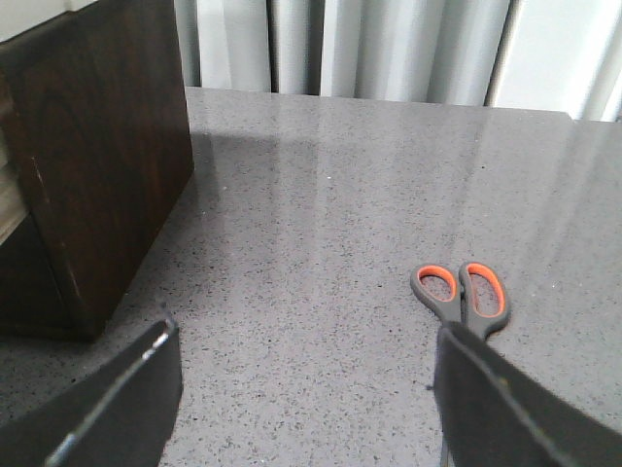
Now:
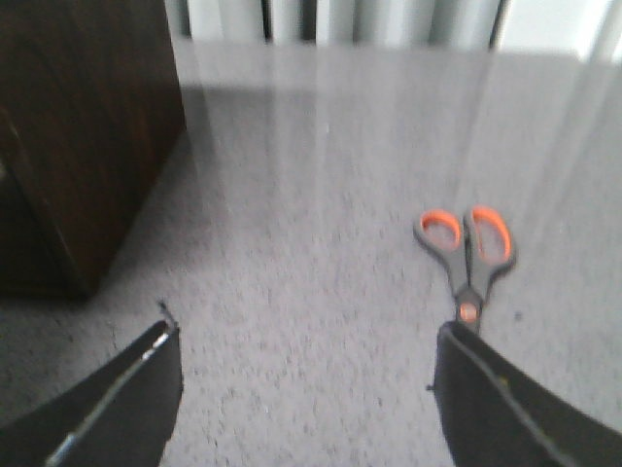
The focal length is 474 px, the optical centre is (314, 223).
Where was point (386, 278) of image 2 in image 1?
[383, 330]
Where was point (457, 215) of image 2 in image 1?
[453, 270]
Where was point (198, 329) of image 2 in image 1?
[198, 376]
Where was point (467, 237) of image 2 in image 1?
[463, 290]
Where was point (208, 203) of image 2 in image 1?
[212, 249]
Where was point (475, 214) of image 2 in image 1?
[470, 270]
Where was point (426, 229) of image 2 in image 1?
[423, 281]
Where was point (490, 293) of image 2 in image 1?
hidden
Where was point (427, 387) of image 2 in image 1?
[422, 443]
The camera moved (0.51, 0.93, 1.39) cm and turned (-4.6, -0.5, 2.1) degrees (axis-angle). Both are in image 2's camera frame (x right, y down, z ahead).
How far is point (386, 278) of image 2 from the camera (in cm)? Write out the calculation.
Match in image 1: (383, 330)
Lens distortion: small
Without the rotation = (383, 330) rotated by (4.6, 0.5, -2.1) degrees = (389, 288)
Parallax in y = 288 - 278 = 10 px
Pixels from centre = 288 - 223 = 65 px
Depth = (focal length * move down - pixels from centre * move ahead) / parallax = (474 * 0.93 - 65 * 1.39) / 10 = (440.82 - 90.35) / 10 = 350.47 / 10 = 35.0 cm
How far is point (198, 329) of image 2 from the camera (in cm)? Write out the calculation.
Match in image 1: (198, 376)
Lens distortion: small
Without the rotation = (198, 376) rotated by (4.6, 0.5, -2.1) degrees = (210, 339)
Parallax in x = 210 - 198 = 12 px
Pixels from centre = 210 - 314 = -104 px
Depth = (focal length * move right - pixels from centre * move ahead) / parallax = (474 * 0.51 - (-104) * 1.39) / 12 = (241.74 - (-144.56)) / 12 = 386.3 / 12 = 32.2 cm
